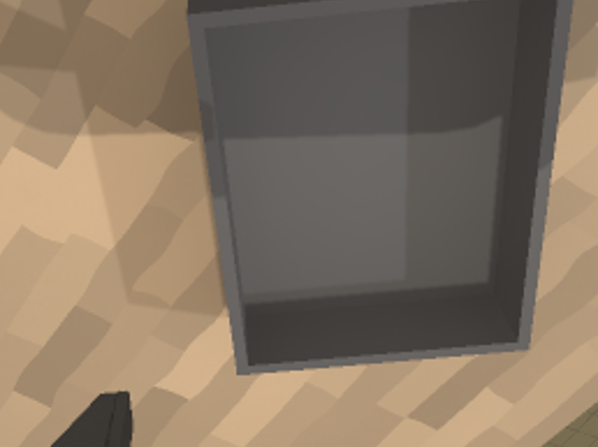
Which one is less deep in the scene, the surface at x=399, y=179 or the surface at x=205, y=93?
Answer:
the surface at x=205, y=93
How far is the tray at pixel x=381, y=154 from me, looking through this camera, in centimeters?
Answer:
approximately 19.3 cm
Calculate the distance from the tray at pixel x=381, y=154 to the surface at x=399, y=179. (Unit: centimeters)
Answer:
approximately 1.0 cm
i need the depth for the surface at x=28, y=211
(Unit: centimeters)
Answer:
approximately 19.7 cm
what's the real distance the surface at x=478, y=202 to the surface at x=485, y=204
(Unit: centimeters)
Answer:
approximately 0.2 cm
Which is more close to camera, the surface at x=478, y=202 or the surface at x=575, y=394?
Answer:
the surface at x=478, y=202
